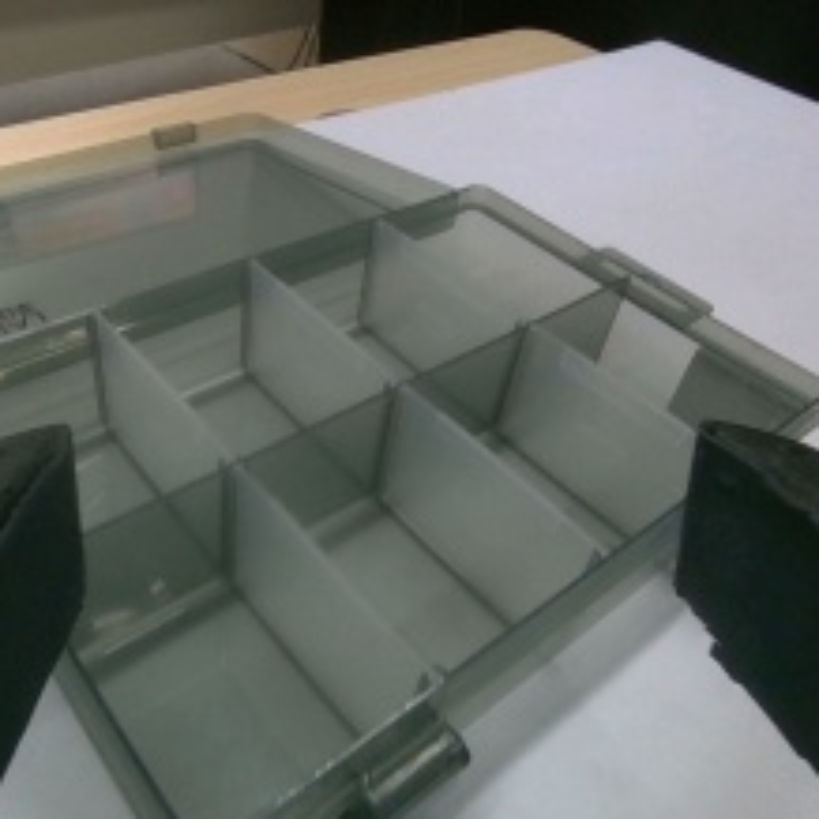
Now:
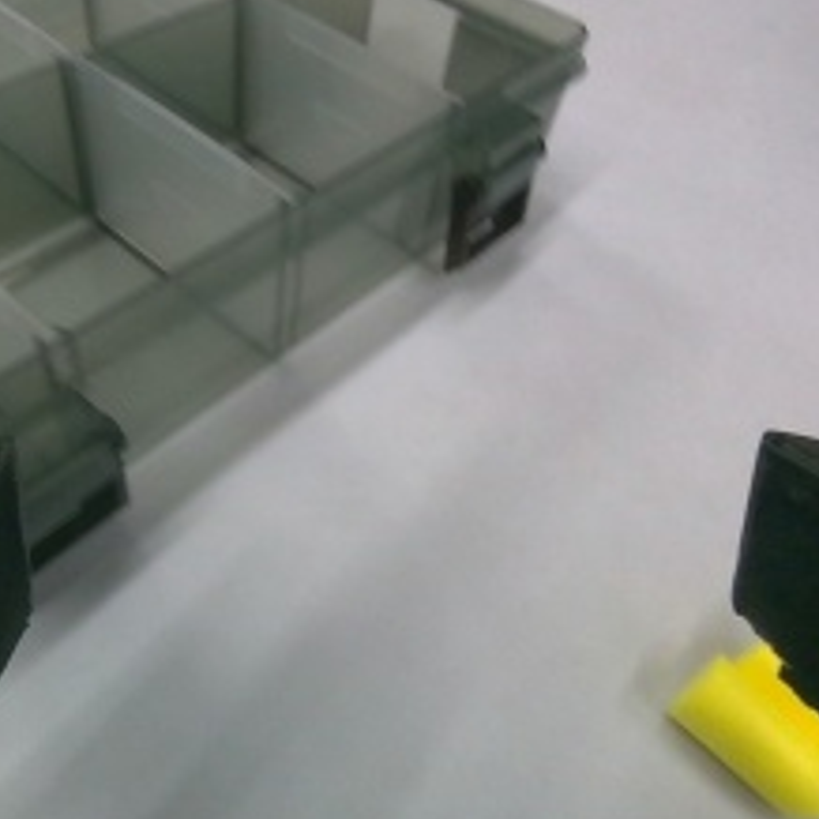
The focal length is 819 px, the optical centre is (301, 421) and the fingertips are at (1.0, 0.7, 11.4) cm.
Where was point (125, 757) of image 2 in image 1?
out of view
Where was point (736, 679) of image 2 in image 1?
out of view
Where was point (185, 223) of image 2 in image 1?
[477, 530]
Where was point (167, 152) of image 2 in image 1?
[474, 475]
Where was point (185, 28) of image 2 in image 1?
[482, 353]
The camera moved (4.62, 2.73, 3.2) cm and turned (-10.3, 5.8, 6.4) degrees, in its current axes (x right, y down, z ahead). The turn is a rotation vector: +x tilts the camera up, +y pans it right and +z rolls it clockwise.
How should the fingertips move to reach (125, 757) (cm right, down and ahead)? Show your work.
Match in image 1: out of view, so can't triangulate
Depth ≈ 12.2 cm
Right of the camera = (x - centre x) · depth / focal length = (125 - 301) · 12.2 / 819 = -2.6 cm
Down from the camera = (y - centre y) · depth / focal length = (757 - 421) · 12.2 / 819 = 5.0 cm
Offset = (right, down, depth) - fingertips = (-2.6, 5.0, 12.2) - (1.0, 0.7, 11.4) = (-3.6, 4.3, 0.8) cm
Is that point where the fingertips would close? no
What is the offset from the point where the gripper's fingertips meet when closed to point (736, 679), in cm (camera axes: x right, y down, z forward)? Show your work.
Match in image 1: out of view, so can't triangulate
Depth ≈ 12.5 cm
Right of the camera = (x - centre x) · depth / focal length = (736 - 301) · 12.5 / 819 = 6.6 cm
Down from the camera = (y - centre y) · depth / focal length = (679 - 421) · 12.5 / 819 = 3.9 cm
Offset = (right, down, depth) - fingertips = (6.6, 3.9, 12.5) - (1.0, 0.7, 11.4) = (5.6, 3.2, 1.1) cm
Is that point where the fingertips would close? no
